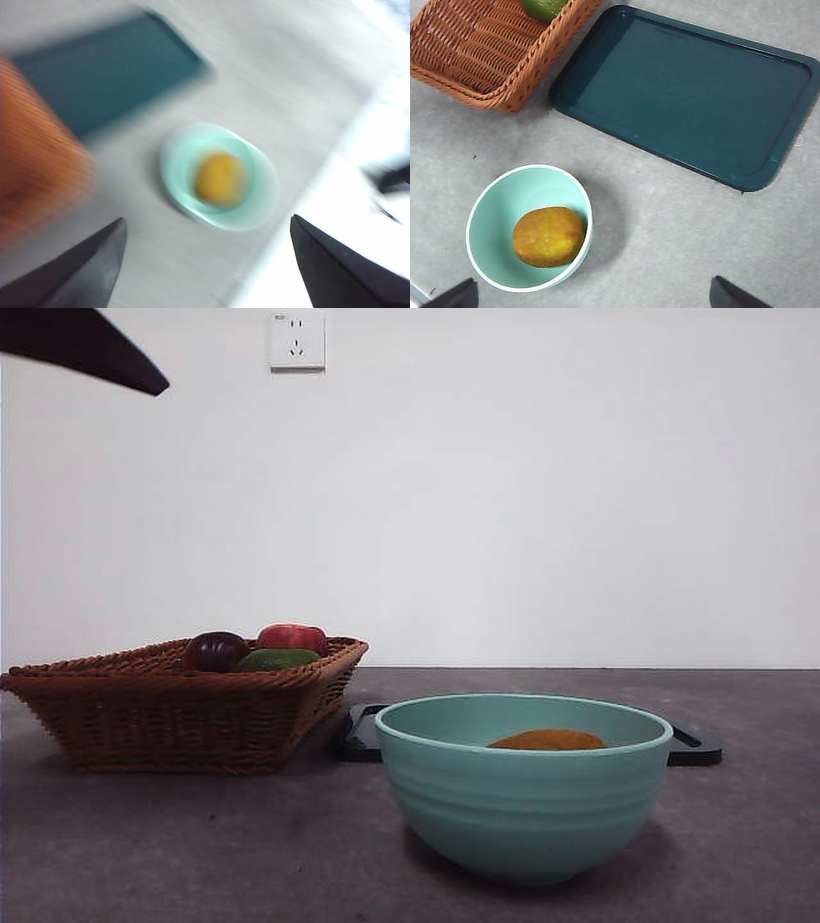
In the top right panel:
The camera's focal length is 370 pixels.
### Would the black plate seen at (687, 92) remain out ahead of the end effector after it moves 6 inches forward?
yes

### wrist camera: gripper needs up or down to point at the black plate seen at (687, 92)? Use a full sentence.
In the camera picture, the vertical way to aim at the black plate seen at (687, 92) is up.

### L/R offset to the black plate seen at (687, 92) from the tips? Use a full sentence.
The horizontal offset in the image from the tool tip to the black plate seen at (687, 92) is 4.0 inches right.

